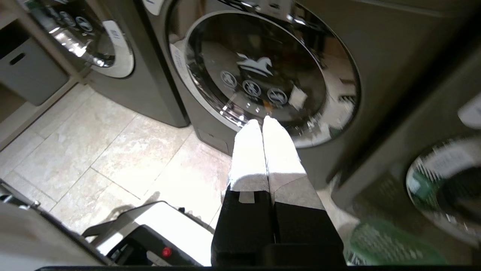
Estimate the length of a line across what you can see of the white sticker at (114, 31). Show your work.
Actual span ≈ 9.3 cm
Edge pixels: (108, 20), (122, 46)
Apparent span = √((122 − 108)² + (46 − 20)²) = 30 px
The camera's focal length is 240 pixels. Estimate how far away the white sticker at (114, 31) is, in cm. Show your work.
Depth = focal length × actual span / apparent span = 240 × 9.3 / 30 = 74.4 cm
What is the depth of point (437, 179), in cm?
55.6
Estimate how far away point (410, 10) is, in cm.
33.6
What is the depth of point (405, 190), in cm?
66.7
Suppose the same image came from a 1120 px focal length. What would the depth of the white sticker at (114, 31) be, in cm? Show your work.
Depth = focal length × actual span / apparent span = 1120 × 9.3 / 30 = 347.2 cm
